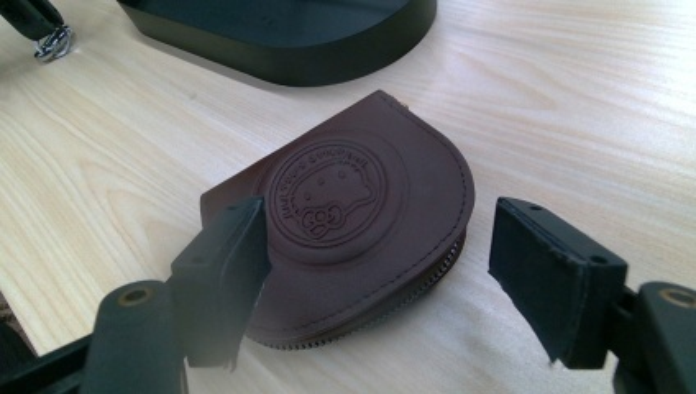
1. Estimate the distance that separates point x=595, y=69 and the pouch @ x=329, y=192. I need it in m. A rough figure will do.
0.16 m.
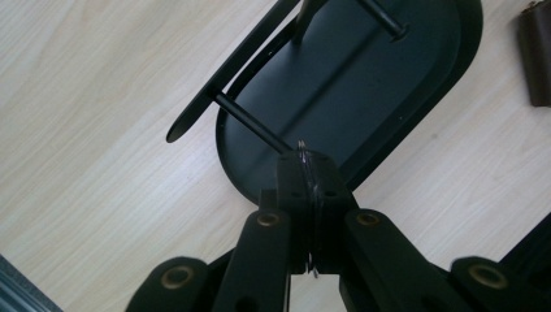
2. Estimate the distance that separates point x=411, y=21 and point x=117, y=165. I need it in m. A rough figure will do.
0.33 m.
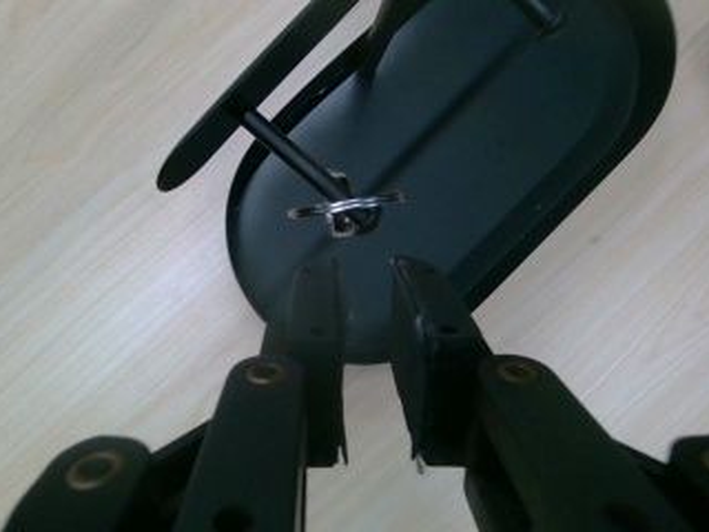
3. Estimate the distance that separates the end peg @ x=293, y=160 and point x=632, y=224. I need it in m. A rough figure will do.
0.28 m.
